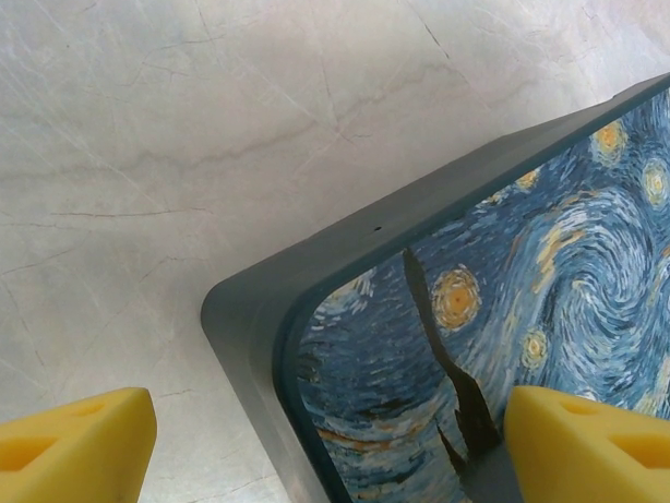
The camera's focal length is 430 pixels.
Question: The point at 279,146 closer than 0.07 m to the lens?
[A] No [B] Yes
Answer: A

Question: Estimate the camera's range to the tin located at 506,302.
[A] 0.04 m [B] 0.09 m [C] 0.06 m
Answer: B

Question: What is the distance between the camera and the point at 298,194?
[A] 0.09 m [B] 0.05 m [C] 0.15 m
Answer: C

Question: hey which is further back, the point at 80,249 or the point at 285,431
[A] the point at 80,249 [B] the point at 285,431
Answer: A

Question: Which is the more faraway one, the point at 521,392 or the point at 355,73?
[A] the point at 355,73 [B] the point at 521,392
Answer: A

